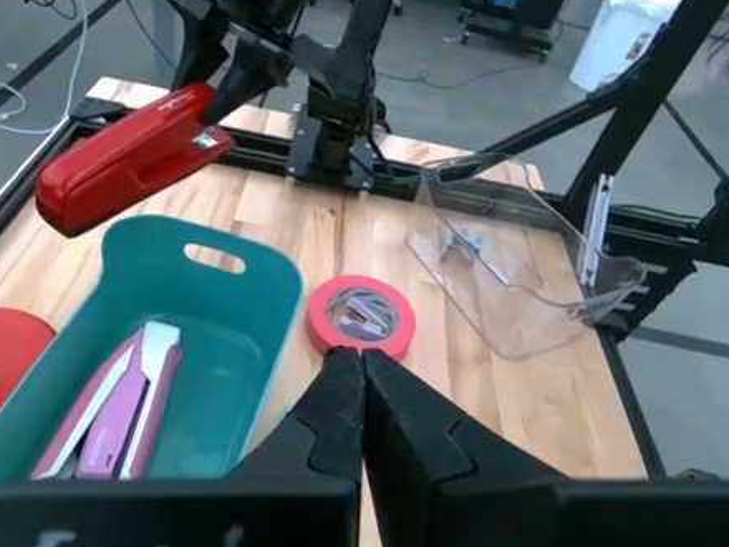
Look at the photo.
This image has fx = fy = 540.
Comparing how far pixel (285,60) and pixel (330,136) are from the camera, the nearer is pixel (285,60).
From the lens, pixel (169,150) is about 41.3 cm away.
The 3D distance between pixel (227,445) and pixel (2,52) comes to 288.7 cm.
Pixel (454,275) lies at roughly 69.5 cm from the camera.
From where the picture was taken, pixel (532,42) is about 401.2 cm away.
